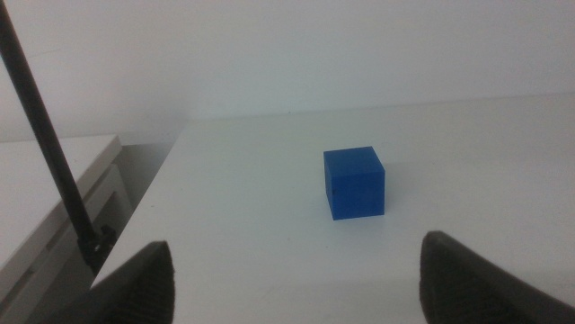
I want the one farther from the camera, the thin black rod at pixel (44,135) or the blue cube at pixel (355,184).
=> thin black rod
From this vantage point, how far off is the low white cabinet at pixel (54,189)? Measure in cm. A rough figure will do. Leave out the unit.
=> 51
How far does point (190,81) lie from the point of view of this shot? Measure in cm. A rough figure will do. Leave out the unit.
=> 63
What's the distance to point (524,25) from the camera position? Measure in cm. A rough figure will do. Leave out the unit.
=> 56
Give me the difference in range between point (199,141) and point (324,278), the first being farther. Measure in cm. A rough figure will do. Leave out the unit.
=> 26
